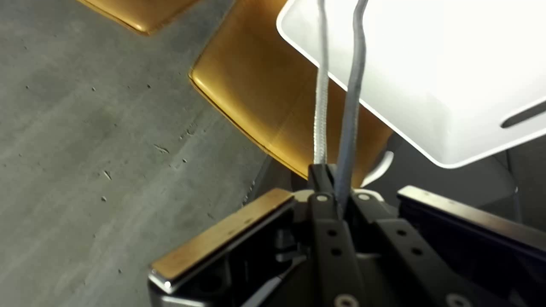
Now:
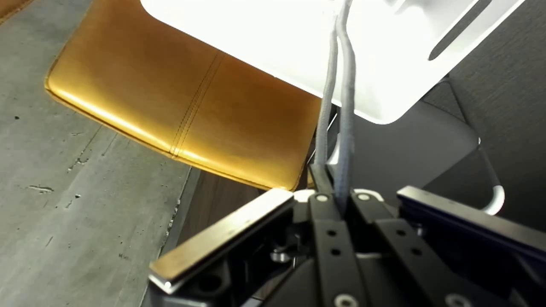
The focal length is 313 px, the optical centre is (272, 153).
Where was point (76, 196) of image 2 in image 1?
[184, 160]
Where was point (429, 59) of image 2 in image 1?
[502, 126]
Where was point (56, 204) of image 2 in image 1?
[169, 163]
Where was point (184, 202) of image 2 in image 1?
[256, 184]
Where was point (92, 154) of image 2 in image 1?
[197, 129]
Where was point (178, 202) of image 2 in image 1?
[253, 183]
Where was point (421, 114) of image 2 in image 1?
hidden
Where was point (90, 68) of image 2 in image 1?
[222, 66]
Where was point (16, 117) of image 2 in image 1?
[148, 86]
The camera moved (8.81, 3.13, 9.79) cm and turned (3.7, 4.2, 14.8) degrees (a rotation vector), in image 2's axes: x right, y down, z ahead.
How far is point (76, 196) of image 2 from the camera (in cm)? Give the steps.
Same point in image 1: (184, 160)
Lens distortion: small
Corrected for the turn = (184, 160) rotated by (-3.7, -4.2, -14.8) degrees = (166, 206)
Disparity in x = 166 - 76 = 90 px
Pixels from centre = 166 - 272 = -106 px
Depth = (focal length * move right - pixels from centre * move ahead) / disparity = (313 * 8.81 - (-106) * 9.79) / 90 = (2757.53 - (-1037.74)) / 90 = 3795.27 / 90 = 42.2 cm
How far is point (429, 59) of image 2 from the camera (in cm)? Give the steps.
Same point in image 1: (502, 126)
Lens distortion: small
Corrected for the turn = (502, 126) rotated by (-3.7, -4.2, -14.8) degrees = (456, 95)
Disparity in y = 95 - 59 = 36 px
Pixels from centre = 95 - 153 = -58 px
Depth = (focal length * move down - pixels from centre * move ahead) / disparity = (313 * 3.13 - (-58) * 9.79) / 36 = (979.69 - (-567.82)) / 36 = 1547.51 / 36 = 43.0 cm
